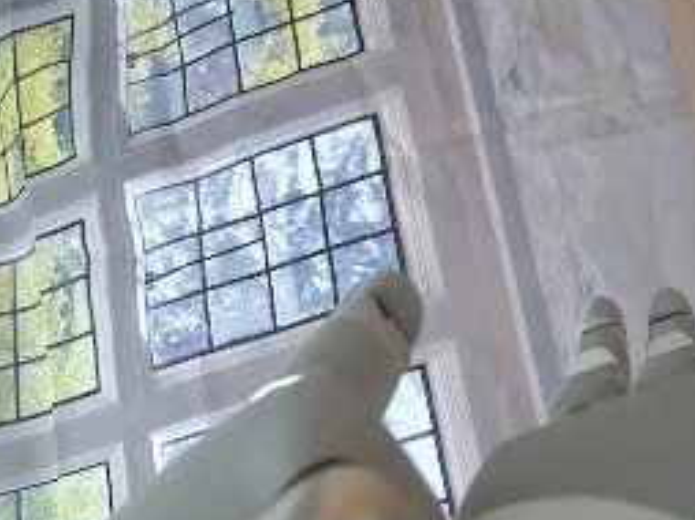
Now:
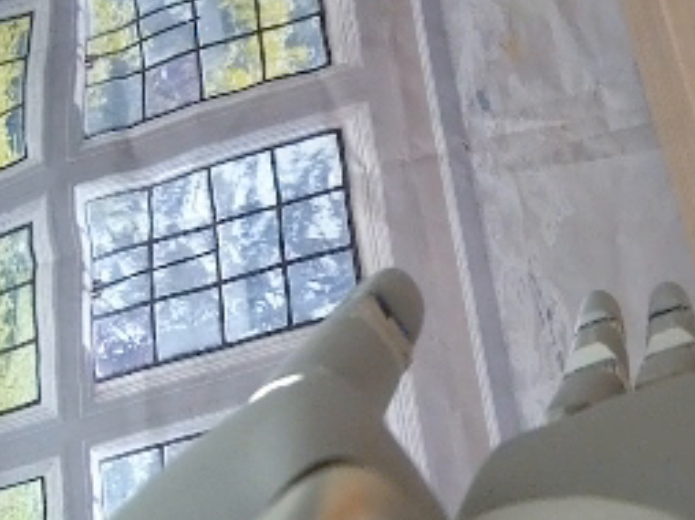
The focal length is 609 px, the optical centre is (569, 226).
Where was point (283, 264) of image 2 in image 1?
[327, 249]
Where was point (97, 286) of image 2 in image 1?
[150, 277]
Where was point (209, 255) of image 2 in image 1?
[256, 244]
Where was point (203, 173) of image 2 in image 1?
[246, 164]
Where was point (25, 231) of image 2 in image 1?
[78, 227]
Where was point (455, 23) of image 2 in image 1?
[484, 3]
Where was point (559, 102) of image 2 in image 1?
[591, 77]
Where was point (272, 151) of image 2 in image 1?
[311, 140]
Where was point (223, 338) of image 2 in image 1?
[274, 322]
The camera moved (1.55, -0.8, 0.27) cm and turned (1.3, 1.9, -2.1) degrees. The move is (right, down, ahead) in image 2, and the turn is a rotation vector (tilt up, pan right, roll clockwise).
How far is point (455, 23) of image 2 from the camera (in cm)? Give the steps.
Same point in image 1: (484, 3)
Lens distortion: small, but non-square pixels can throw off triangulation
Depth by eye ≈ 61.5 cm
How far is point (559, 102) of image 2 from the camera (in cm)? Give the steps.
Same point in image 1: (591, 77)
Lens distortion: small, but non-square pixels can throw off triangulation
Depth by eye ≈ 59.7 cm
